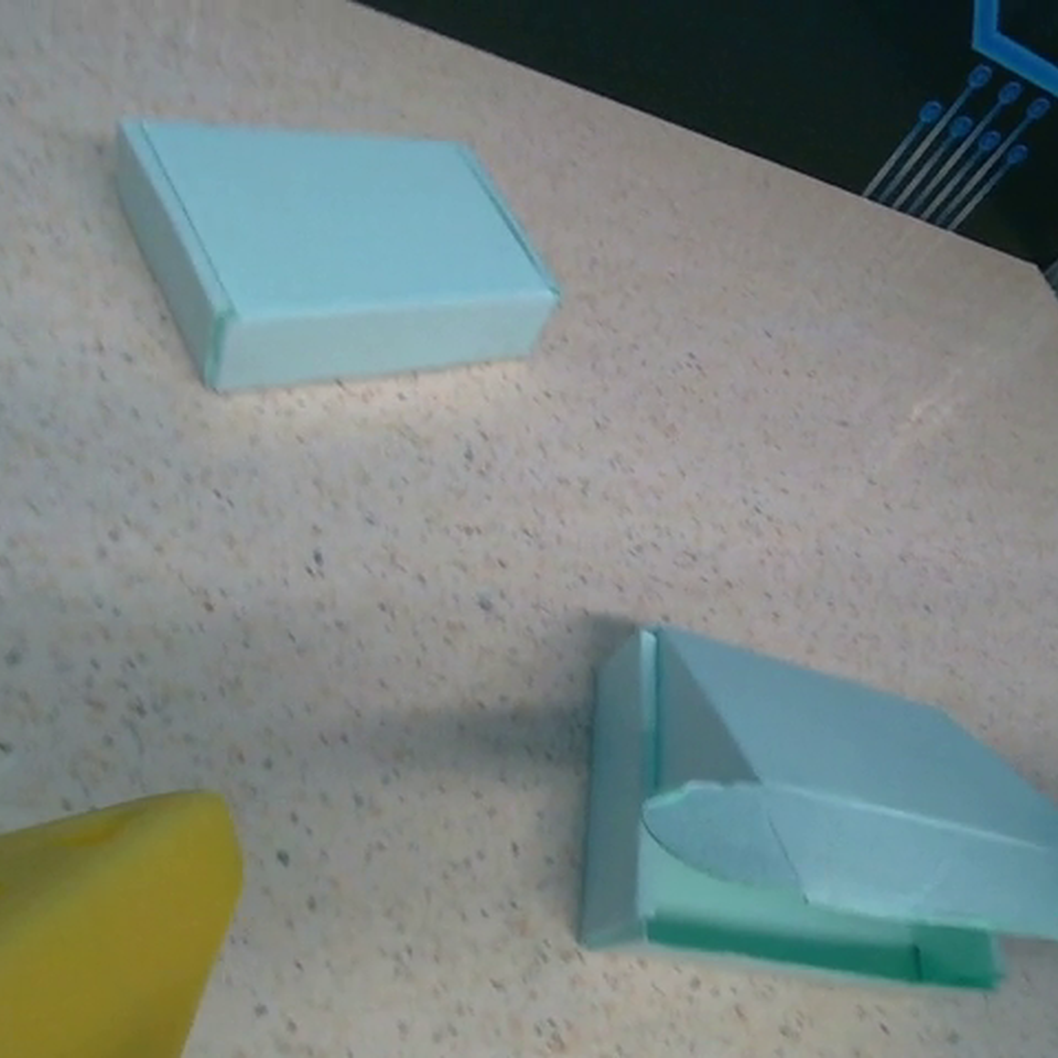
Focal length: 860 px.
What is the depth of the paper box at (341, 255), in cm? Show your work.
Physical size ≈ 16.1 cm
Endpoints: (144, 255), (536, 255)
Size in the image = 536 − 144 = 392 px
Distance from the camera = focal length × physical size ÷ size in the image = 860 × 16.1 ÷ 392 = 35.3 cm
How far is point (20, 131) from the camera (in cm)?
35.1
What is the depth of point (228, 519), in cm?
30.2
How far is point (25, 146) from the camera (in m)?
0.35
